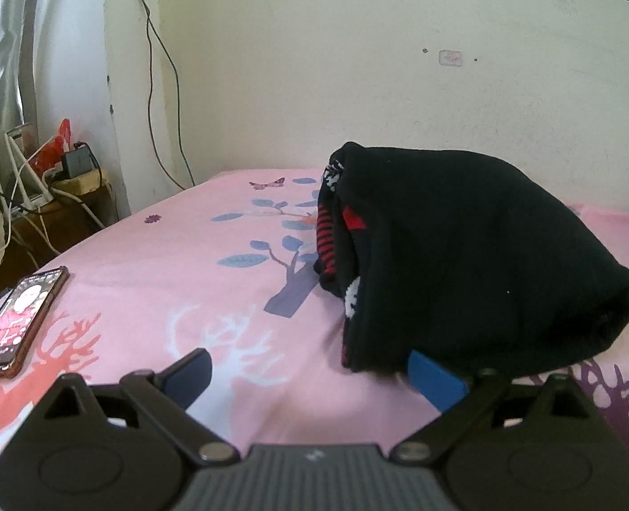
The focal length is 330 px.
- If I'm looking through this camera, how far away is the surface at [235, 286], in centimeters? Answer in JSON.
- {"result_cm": 27.5}
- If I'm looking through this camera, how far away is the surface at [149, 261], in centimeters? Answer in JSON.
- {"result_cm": 32.6}
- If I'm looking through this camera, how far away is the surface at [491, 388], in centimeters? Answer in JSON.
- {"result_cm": 7.9}
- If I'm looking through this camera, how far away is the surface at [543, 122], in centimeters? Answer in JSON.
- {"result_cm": 41.5}
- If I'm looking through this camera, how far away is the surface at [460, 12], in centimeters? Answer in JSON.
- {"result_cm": 38.8}
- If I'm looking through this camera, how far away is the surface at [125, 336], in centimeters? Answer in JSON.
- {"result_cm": 21.4}
